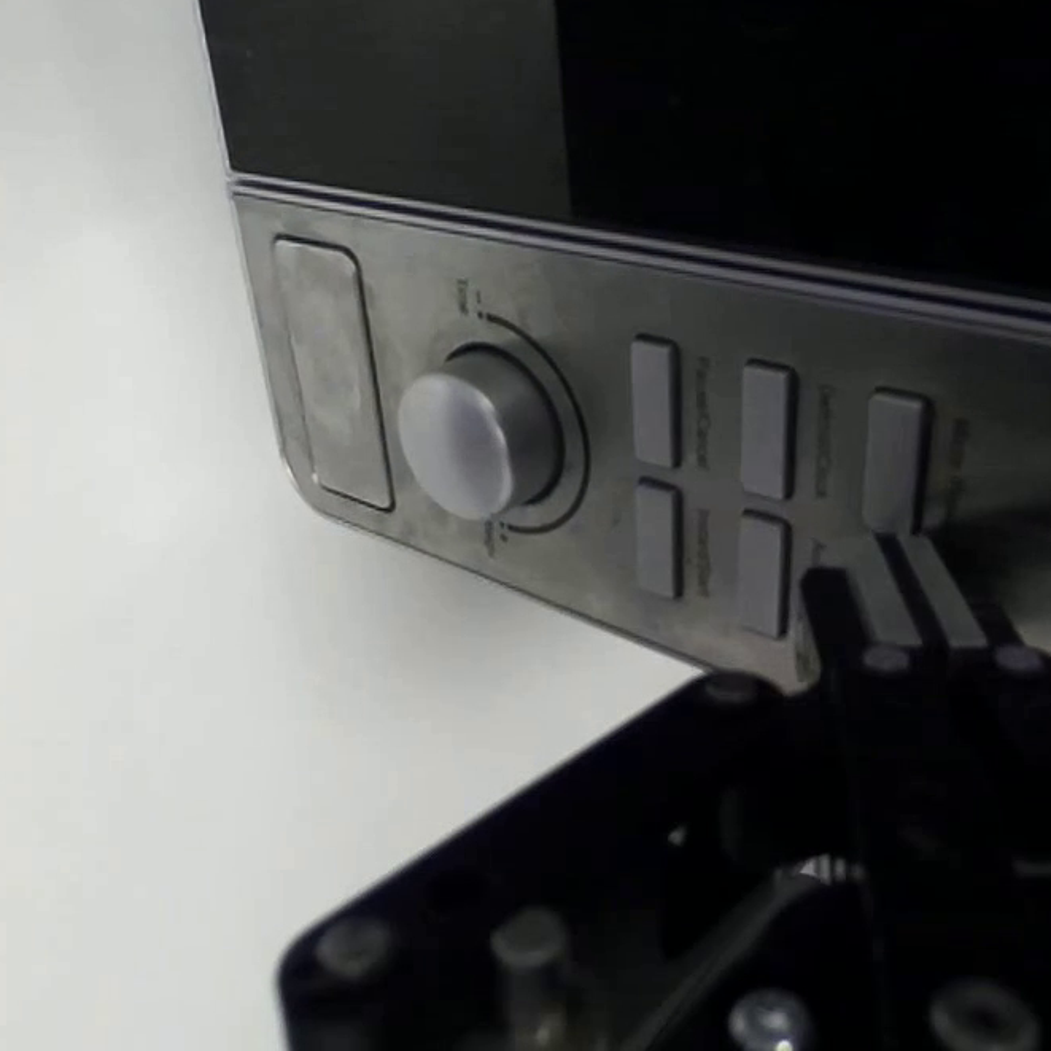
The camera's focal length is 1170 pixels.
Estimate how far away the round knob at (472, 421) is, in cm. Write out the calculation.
Actual span ≈ 2.8 cm
Edges: (441, 367), (522, 507)
Span in the image = sqrt((522 - 441)^2 + (507 - 367)^2) = 162 px
Depth = focal length * actual span / span in the image = 1170 * 2.8 / 162 = 20.2 cm
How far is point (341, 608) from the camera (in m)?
0.302
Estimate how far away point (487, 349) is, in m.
0.210
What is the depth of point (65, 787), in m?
0.248
